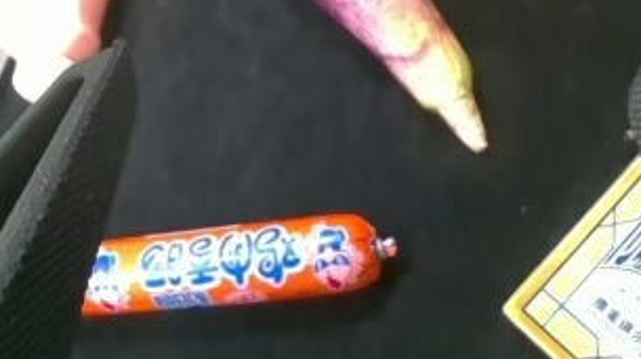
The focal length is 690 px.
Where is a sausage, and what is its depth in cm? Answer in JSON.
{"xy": [232, 269], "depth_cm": 24.3}
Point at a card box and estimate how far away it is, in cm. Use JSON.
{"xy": [621, 309], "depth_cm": 20.6}
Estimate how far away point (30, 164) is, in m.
0.10
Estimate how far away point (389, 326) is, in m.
0.24
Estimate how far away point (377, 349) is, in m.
0.24
